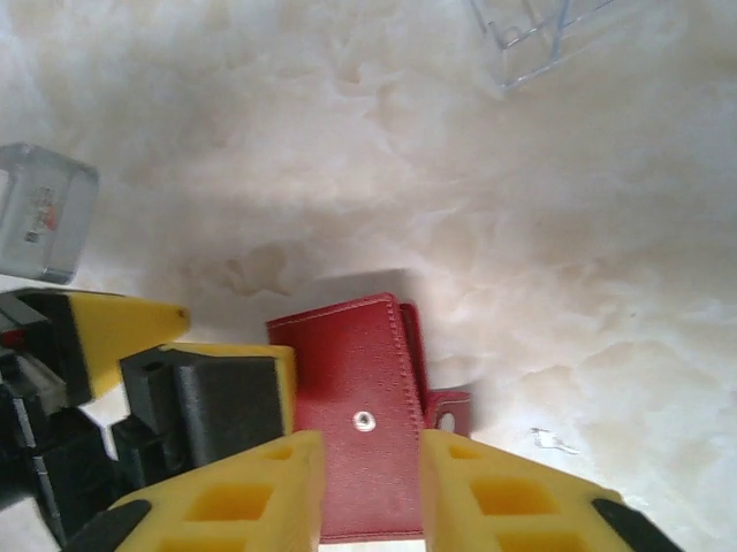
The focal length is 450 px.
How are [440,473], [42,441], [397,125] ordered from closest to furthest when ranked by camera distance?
[440,473] < [42,441] < [397,125]

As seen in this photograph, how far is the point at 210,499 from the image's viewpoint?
0.070m

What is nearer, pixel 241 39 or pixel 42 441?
pixel 42 441

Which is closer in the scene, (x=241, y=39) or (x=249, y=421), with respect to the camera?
(x=249, y=421)

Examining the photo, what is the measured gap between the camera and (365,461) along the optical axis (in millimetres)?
194

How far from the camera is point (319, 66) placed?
0.744 feet

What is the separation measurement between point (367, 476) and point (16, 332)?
5.83 inches

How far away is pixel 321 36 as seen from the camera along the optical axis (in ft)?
0.742

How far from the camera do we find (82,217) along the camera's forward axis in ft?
0.499

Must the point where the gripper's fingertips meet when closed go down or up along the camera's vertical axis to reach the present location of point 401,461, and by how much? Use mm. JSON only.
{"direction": "down", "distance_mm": 40}

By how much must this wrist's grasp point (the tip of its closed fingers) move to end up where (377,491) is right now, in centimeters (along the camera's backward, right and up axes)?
(-10.0, 0.3, -5.5)

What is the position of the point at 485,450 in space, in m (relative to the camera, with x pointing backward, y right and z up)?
(-0.080, 0.021, -0.030)

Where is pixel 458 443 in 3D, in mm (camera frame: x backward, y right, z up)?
(-83, 17, -30)

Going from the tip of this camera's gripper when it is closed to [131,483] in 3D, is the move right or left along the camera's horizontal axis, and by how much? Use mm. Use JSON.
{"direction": "left", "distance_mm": 75}

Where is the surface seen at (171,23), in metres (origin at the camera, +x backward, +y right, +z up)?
(-0.271, -0.120, 0.156)

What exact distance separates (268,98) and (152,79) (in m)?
0.093

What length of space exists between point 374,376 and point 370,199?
0.270 ft

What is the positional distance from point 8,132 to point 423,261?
34.9cm

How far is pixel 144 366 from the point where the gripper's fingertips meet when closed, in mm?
85

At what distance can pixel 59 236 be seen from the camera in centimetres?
14.8

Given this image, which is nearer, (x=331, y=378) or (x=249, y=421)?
(x=249, y=421)

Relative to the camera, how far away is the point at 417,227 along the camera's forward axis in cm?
20.5

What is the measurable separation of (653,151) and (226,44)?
221 mm

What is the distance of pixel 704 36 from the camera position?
159mm

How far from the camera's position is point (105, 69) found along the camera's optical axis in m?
0.297

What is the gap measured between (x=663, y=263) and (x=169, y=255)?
0.824ft

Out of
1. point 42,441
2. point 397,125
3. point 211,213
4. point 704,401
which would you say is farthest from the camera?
point 211,213
